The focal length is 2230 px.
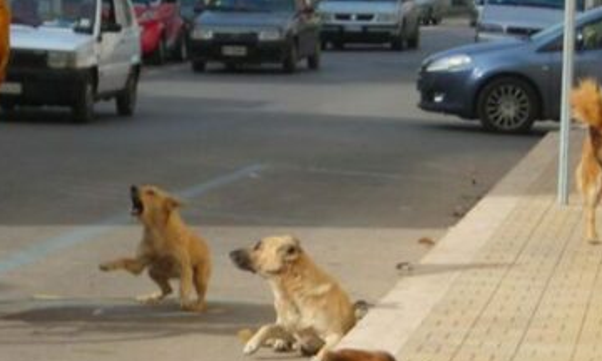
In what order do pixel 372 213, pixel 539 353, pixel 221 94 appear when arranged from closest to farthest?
pixel 539 353 < pixel 372 213 < pixel 221 94

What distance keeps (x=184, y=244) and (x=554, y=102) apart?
49.5 feet

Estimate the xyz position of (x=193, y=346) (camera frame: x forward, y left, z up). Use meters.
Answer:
(10.75, 0.52, -0.80)

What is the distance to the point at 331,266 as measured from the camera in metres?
13.9

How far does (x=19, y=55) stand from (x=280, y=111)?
4534 mm

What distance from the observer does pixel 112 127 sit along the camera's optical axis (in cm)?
2529

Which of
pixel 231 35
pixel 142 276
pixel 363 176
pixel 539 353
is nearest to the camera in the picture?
pixel 539 353

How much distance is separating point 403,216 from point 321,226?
3.84 ft

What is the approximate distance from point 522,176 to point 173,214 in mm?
8361

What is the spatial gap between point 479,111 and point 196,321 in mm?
15239

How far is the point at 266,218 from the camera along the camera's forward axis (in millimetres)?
16402

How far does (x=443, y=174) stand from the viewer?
2083 cm

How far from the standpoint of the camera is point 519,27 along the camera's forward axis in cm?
3757

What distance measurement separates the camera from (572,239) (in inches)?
580

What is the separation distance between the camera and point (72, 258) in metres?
13.7

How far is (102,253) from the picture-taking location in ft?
46.0

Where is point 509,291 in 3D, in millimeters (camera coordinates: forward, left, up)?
(11916, -1109, -593)

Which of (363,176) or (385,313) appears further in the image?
(363,176)

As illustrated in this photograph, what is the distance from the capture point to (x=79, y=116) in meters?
26.0

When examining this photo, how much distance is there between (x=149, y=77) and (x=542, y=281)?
25.7 metres

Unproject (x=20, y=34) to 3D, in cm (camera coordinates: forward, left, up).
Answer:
(2594, 326, 170)

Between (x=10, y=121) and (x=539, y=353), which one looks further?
(x=10, y=121)

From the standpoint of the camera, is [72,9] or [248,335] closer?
[248,335]
